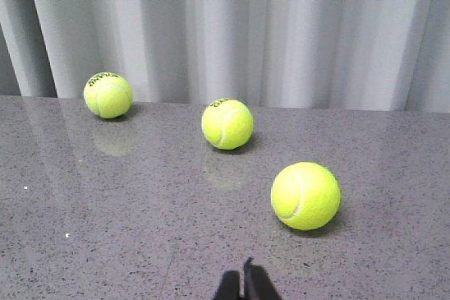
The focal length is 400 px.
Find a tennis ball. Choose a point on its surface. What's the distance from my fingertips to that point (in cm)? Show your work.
Where the fingertips would meet: at (247, 298), depth ~ 11.7 cm
Tennis ball: at (306, 196), depth ~ 36.8 cm
Ahead = object depth - fingertip depth = 36.8 - 11.7 = 25.1 cm
Right of the fingertips ~ 6.0 cm
Down from the fingertips ~ -2.4 cm
Distance = sqrt(ahead**2 + right**2 + down**2) = sqrt(25.1**2 + 6.0**2 + (-2.4)**2) = 25.9 cm
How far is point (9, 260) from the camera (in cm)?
36.5
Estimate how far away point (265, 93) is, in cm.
68.3
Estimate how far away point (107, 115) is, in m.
0.598
